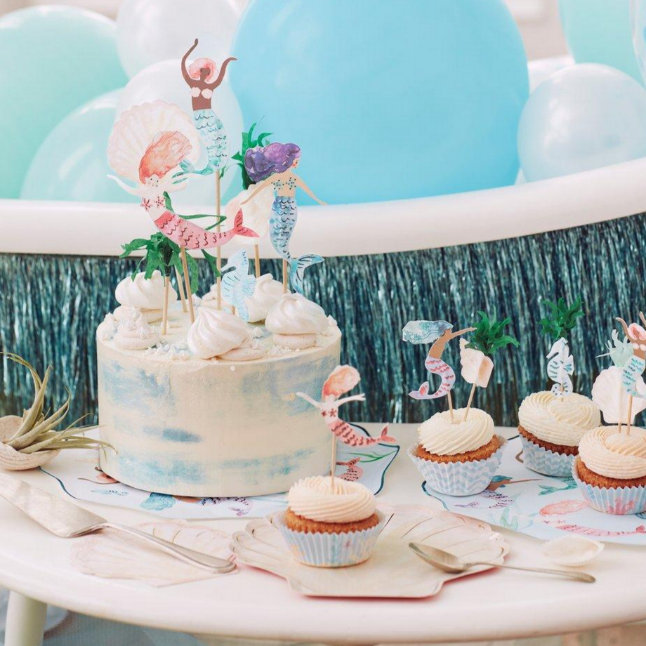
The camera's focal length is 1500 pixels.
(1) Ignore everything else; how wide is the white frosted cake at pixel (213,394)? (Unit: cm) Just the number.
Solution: 16.4
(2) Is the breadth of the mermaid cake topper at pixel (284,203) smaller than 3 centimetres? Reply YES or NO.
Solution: NO.
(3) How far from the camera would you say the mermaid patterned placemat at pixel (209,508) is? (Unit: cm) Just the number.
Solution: 109.6
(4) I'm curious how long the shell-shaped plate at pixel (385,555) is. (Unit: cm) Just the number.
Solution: 17.8
